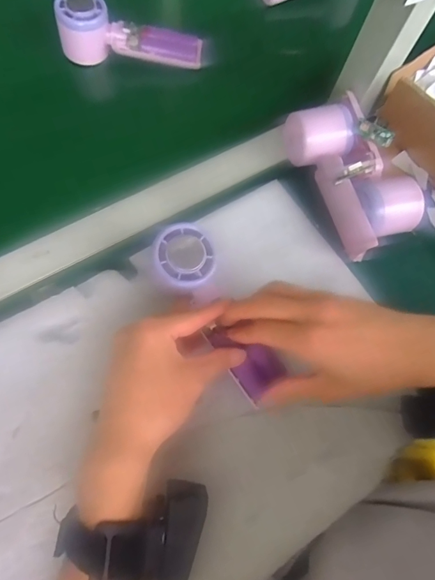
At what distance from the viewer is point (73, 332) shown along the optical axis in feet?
1.11

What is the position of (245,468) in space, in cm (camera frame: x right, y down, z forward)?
(2.2, 14.2, 31.3)

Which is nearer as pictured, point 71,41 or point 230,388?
point 230,388

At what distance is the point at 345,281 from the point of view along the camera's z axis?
1.249 ft

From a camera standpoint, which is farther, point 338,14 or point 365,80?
point 338,14

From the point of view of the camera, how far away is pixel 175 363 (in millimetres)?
276

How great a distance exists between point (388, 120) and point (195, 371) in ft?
1.18

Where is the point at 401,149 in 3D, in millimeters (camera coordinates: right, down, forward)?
(208, -159, 451)

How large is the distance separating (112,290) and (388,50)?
343 mm

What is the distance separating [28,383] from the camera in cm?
32.2

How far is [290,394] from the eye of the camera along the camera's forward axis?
0.29 m

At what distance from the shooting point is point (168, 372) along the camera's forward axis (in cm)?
27.1

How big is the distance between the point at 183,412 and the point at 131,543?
0.274 ft

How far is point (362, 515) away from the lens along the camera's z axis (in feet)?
1.12

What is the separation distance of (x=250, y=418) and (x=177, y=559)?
110mm

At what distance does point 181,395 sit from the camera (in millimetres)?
272

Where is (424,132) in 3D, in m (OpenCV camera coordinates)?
(0.216, -0.165, 0.418)

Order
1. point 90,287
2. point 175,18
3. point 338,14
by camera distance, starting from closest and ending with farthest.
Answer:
1. point 90,287
2. point 338,14
3. point 175,18

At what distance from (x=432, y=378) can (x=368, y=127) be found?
25.1 centimetres

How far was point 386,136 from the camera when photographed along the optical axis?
392mm

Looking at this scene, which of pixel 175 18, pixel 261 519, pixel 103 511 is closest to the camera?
pixel 103 511

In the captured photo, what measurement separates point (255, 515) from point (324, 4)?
25.85 inches

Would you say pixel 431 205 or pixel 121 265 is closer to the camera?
pixel 121 265
